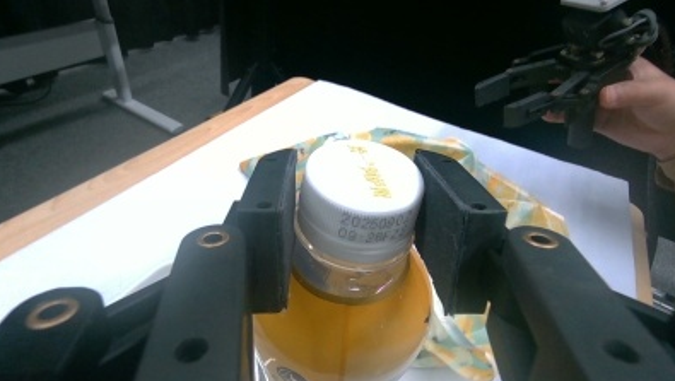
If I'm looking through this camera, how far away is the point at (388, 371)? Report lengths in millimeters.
Approximately 94 mm
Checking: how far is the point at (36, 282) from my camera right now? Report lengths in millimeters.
Approximately 302 mm
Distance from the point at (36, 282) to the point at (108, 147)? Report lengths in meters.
Approximately 1.40 m
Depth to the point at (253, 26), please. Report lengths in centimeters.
Approximately 150 cm
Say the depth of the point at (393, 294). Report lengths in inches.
Approximately 4 in
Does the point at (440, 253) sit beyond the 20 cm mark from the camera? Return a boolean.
False
